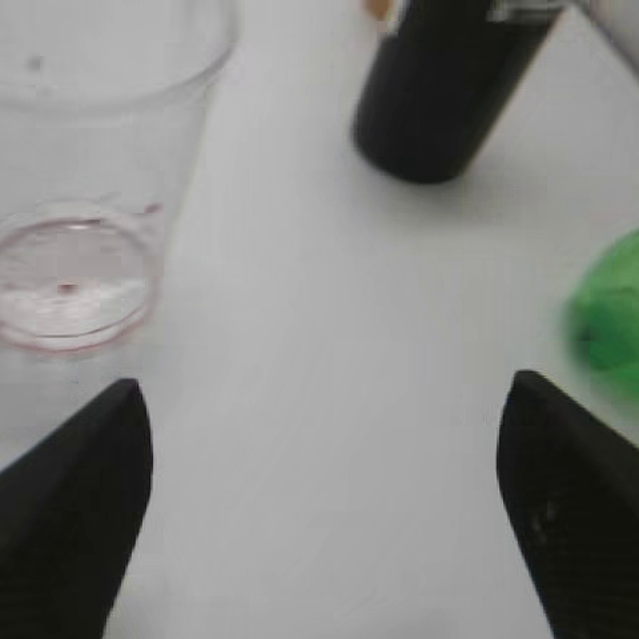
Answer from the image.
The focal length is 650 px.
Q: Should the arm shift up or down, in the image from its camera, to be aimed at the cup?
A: Head up to aim at the cup.
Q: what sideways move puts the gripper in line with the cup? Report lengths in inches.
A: 2 inches to the left, approximately.
